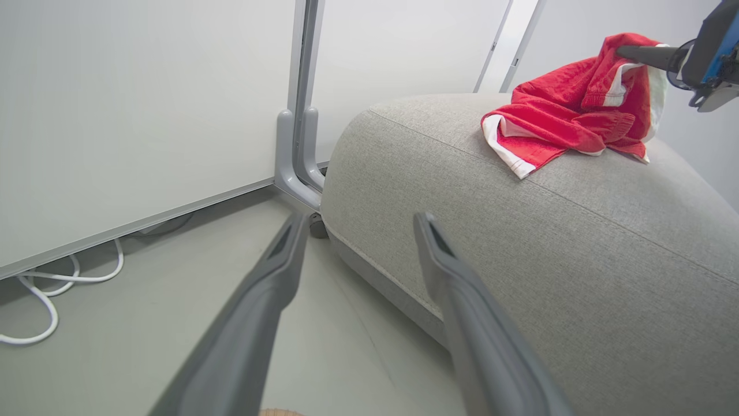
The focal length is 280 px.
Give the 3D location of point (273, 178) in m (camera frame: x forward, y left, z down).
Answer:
(0.687, 0.236, -0.055)

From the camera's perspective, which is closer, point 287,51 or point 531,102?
point 531,102

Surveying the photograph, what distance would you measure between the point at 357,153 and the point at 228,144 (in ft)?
0.942

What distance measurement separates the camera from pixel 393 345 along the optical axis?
1.545ft

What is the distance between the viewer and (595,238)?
262 mm

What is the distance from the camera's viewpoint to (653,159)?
1.256 ft

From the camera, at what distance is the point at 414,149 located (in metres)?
0.365

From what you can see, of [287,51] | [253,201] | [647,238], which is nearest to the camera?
[647,238]

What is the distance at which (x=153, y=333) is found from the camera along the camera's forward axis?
0.402m

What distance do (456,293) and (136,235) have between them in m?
0.670

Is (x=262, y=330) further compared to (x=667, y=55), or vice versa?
(x=667, y=55)

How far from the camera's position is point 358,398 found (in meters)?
0.393

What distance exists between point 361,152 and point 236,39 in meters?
0.292

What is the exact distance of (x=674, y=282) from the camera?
0.231 metres

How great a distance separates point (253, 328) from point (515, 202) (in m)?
0.298

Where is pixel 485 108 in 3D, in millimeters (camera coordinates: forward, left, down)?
(433, -177, -143)

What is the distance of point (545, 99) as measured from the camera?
0.364m

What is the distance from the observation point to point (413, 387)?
42.1cm

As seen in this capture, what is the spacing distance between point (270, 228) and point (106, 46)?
16.27 inches

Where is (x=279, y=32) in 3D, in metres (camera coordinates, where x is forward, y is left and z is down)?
(0.516, 0.169, -0.313)

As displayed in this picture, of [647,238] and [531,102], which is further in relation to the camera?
[531,102]

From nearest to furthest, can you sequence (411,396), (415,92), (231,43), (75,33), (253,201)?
(75,33), (411,396), (231,43), (253,201), (415,92)

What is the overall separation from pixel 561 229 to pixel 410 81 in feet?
2.593
